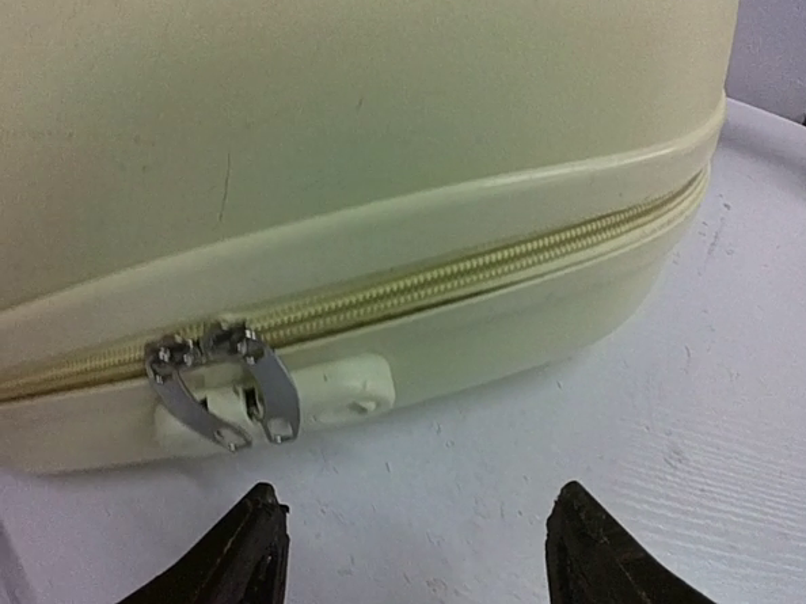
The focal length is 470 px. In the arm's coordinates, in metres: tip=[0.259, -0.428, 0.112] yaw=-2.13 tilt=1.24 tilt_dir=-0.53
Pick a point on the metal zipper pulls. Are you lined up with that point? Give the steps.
Metal zipper pulls: at (276, 390)
Where the gripper would land if it went straight down: (438, 572)
Error right in the image ≈ -0.038 m
Error up in the image ≈ 0.031 m
Image right, in the arm's axes = (cos(yaw), sin(yaw)) = (cos(-2.13), sin(-2.13)) = (-0.531, -0.848)
Image up, in the arm's axes = (-sin(yaw), cos(yaw)) = (0.848, -0.531)
Move = error right · image right + error up · image up = -0.038 · (-0.531, -0.848) + 0.031 · (0.848, -0.531) = (0.046, 0.016) m
Target = tip + move = (0.259, -0.428) + (0.046, 0.016) = (0.305, -0.412) m
Distance to move = √(0.046² + 0.016²) = 0.049 m
Lined up (within 0.02 m)? 0.049 ≥ 0.02, so no
